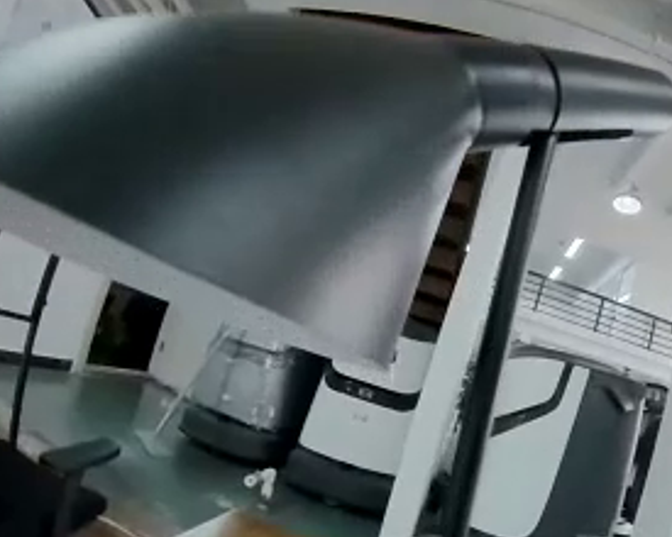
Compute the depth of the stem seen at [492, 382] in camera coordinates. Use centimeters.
It's about 12.3 cm away.
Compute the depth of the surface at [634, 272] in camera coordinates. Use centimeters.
It's about 527.8 cm away.
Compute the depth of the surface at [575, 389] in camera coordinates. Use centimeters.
It's about 117.0 cm away.
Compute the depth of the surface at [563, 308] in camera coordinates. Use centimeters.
It's about 588.3 cm away.
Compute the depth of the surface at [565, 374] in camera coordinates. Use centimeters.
It's about 121.1 cm away.
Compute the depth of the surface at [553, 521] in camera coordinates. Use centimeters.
It's about 99.7 cm away.
